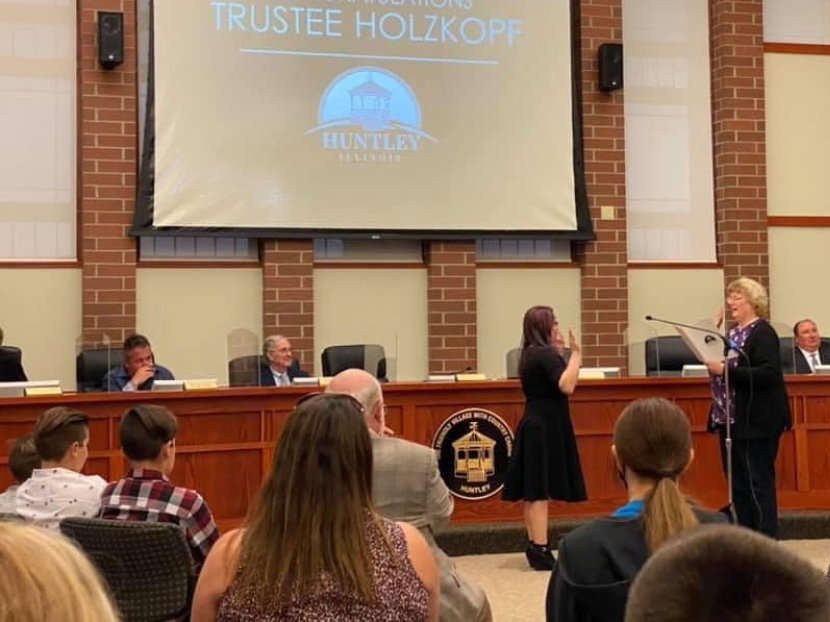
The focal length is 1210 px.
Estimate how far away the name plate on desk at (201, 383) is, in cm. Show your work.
Opposite edges: (184, 384), (218, 383)
Real size ≈ 19.7 cm
Size in pixels = √((218 − 184)² + (384 − 383)²) = 34 px
Depth = focal length × real size ÷ size in pixels = 1210 × 19.7 ÷ 34 = 701.1 cm
